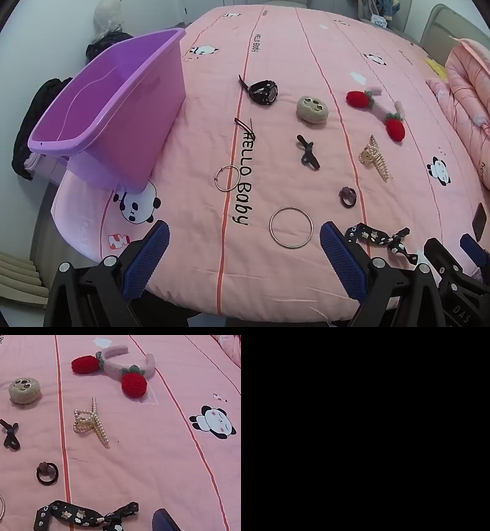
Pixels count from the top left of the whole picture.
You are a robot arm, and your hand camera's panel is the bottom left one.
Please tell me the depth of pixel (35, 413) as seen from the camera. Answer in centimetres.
About 37.6 cm from the camera.

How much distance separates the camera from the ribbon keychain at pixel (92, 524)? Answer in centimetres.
About 24.2 cm.

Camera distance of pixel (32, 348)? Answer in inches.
Roughly 21.8 in.

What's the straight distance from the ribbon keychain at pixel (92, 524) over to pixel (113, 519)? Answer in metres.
~0.030 m

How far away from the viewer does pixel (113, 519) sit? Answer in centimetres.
Close to 24.1 cm.

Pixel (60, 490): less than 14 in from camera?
yes

